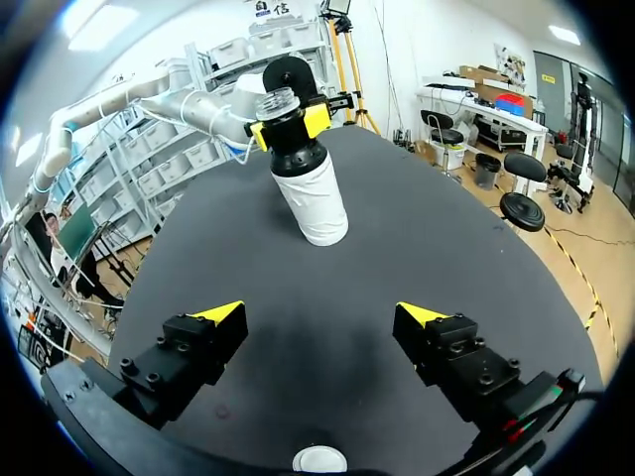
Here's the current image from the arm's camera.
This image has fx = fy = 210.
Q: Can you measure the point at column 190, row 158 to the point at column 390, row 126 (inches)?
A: 90.3
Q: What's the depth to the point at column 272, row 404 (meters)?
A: 0.137
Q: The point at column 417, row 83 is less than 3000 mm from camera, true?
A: yes
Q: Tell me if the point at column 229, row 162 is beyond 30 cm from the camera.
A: yes
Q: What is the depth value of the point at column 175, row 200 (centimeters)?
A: 181.4
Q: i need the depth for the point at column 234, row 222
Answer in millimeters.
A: 380
